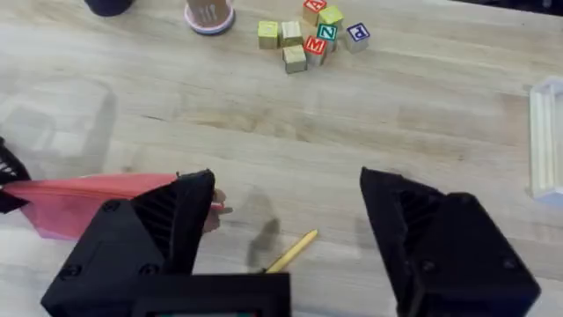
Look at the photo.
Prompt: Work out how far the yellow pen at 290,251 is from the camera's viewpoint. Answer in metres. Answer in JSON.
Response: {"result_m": 0.415}

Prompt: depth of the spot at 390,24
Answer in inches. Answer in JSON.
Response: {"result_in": 21.7}

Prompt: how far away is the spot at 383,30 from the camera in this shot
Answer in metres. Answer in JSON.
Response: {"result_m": 0.547}

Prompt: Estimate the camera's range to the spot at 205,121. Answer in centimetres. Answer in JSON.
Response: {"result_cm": 48.1}

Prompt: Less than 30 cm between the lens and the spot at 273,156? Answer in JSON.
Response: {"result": false}

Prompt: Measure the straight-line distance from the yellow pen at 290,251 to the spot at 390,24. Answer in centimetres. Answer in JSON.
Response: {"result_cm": 41.3}

